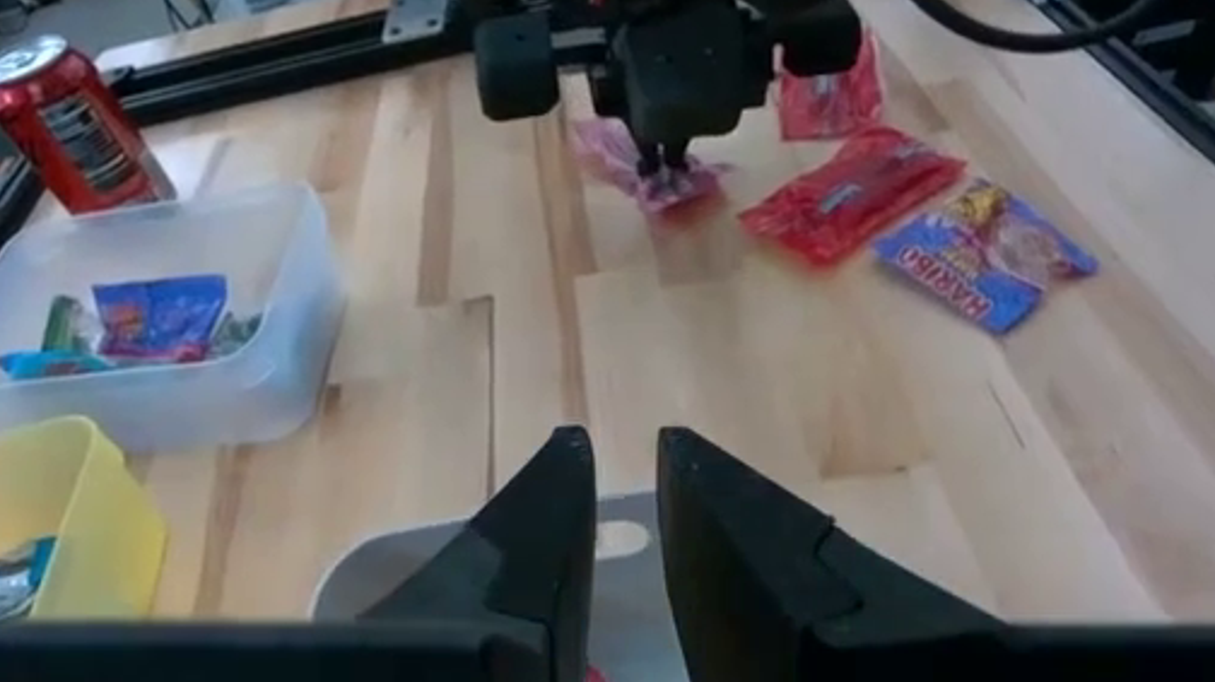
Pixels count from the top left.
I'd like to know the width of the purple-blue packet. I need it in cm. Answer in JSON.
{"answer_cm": 6.8}
